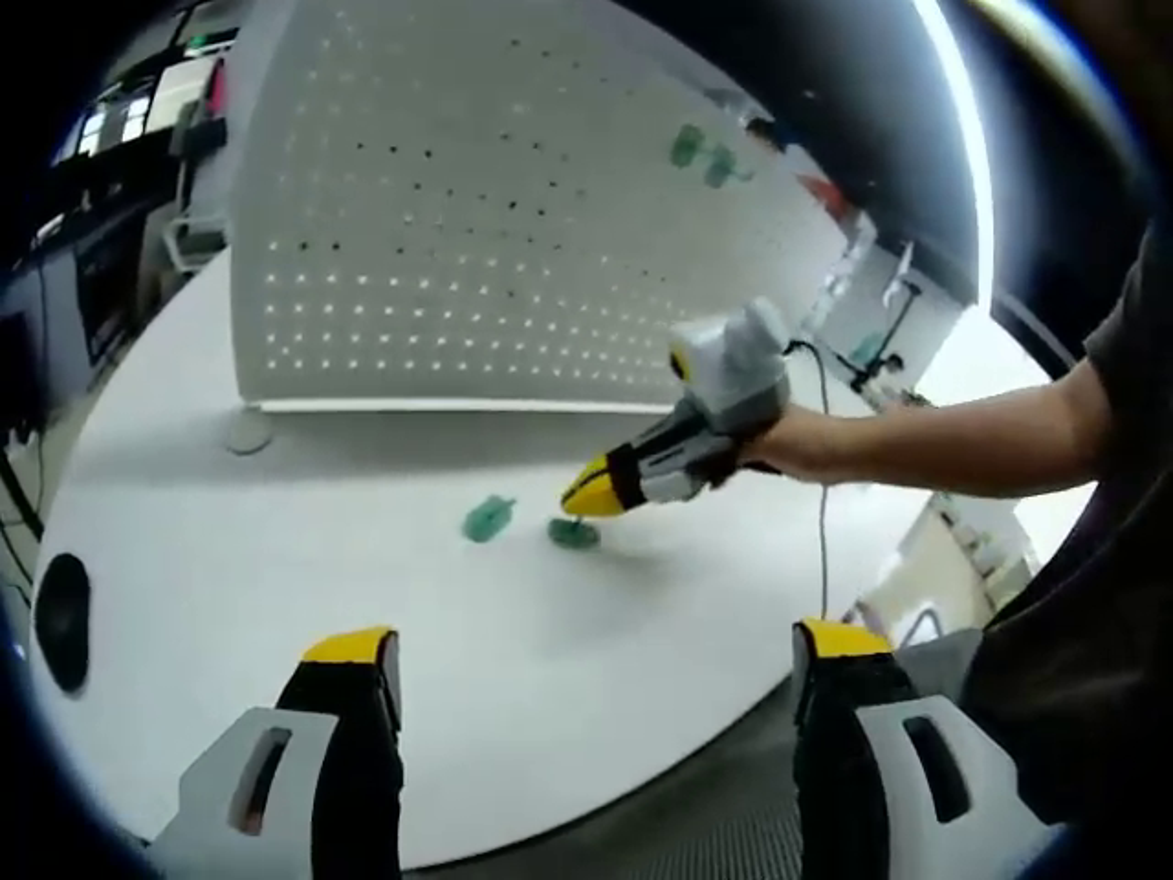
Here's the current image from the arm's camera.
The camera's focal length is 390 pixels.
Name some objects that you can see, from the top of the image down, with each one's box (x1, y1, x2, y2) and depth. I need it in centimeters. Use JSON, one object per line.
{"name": "white pegboard", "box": [233, 0, 845, 405], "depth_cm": 22.6}
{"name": "green plastic piece", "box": [671, 125, 704, 169], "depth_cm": 26.8}
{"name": "green plastic piece", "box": [706, 145, 737, 189], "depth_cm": 29.5}
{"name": "green plastic piece", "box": [462, 495, 515, 543], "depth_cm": 28.4}
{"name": "green plastic piece", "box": [548, 517, 601, 550], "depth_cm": 31.9}

